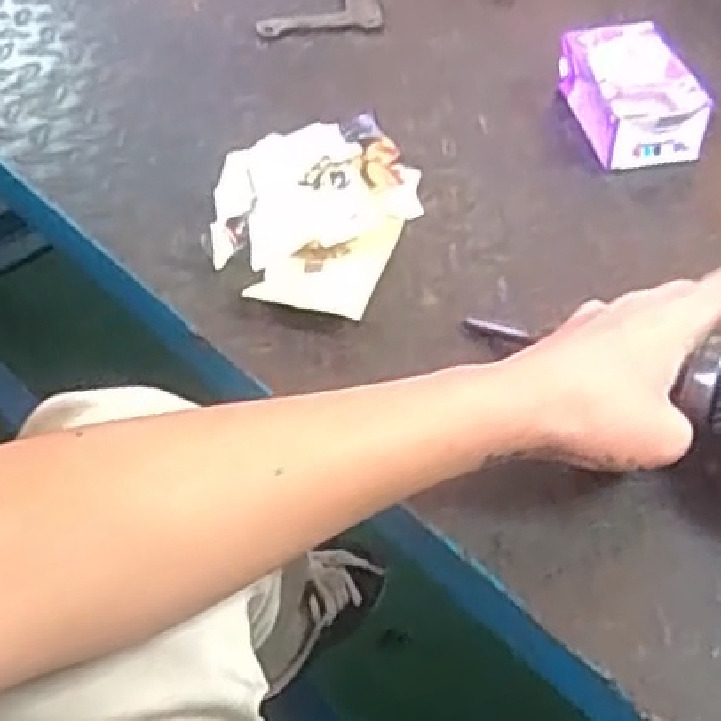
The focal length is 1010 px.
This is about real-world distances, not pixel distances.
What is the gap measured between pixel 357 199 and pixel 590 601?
28.1 cm

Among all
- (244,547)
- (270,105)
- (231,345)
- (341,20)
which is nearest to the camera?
(244,547)

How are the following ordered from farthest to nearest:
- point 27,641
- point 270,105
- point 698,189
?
point 270,105
point 698,189
point 27,641

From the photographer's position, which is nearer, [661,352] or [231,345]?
[661,352]

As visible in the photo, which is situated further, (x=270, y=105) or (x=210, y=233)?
(x=270, y=105)

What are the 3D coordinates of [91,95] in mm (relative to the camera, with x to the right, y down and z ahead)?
(-189, -184, 721)

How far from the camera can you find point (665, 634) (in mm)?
414

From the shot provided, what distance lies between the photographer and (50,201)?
632 millimetres

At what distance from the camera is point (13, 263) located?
127.2 centimetres

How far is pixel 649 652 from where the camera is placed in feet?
1.34

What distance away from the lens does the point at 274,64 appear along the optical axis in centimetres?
75.7

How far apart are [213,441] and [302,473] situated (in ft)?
0.11

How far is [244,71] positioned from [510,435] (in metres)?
0.43

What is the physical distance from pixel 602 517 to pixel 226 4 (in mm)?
530

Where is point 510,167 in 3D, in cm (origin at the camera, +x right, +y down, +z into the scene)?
(9.5, -12.1, 65.9)

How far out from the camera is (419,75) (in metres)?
0.74

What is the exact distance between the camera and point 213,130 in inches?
27.43

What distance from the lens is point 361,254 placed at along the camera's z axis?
58.0cm

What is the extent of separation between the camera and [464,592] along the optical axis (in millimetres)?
445

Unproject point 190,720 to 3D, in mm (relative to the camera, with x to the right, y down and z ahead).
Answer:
(-68, 144, 388)

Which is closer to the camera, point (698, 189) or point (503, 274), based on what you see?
point (503, 274)

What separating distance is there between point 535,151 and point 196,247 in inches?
9.24

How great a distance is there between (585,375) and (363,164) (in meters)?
0.23
